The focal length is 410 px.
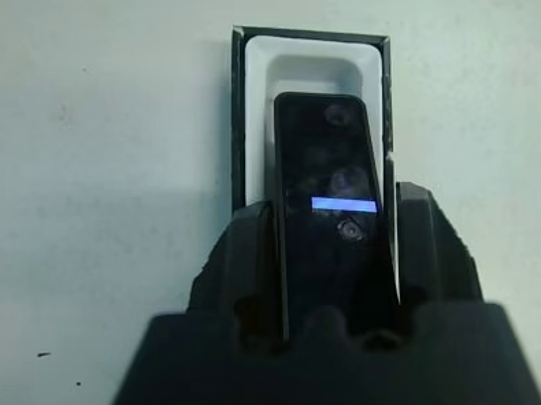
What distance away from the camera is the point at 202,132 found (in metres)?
0.145

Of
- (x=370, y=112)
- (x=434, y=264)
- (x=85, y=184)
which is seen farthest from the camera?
(x=85, y=184)

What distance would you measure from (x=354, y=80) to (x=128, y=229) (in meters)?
0.088

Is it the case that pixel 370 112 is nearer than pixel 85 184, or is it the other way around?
pixel 370 112

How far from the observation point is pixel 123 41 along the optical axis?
14.8cm

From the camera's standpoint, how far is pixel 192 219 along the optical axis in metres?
0.143

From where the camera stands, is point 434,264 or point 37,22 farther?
point 37,22

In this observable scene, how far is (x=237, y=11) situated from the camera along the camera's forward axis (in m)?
0.148

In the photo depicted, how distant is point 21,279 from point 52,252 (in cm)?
1.3

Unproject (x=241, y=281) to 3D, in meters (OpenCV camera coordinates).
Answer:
(-0.006, 0.016, 0.082)

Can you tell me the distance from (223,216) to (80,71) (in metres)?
0.067

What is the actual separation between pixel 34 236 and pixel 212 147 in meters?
0.063

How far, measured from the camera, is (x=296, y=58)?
125 millimetres

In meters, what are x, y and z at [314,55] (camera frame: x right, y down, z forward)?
(0.013, -0.045, 0.125)

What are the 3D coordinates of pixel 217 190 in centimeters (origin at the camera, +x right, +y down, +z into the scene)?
(-1.8, -0.4, 14.3)

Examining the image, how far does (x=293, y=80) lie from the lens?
0.422ft

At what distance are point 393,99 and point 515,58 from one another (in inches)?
2.07

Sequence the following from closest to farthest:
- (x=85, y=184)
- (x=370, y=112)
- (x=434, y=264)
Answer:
(x=434, y=264) → (x=370, y=112) → (x=85, y=184)

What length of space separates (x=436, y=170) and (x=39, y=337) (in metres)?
0.145

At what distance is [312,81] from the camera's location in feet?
0.425

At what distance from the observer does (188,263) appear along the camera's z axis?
14.2 cm

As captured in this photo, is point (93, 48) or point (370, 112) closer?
point (370, 112)

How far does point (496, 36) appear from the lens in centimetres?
14.8
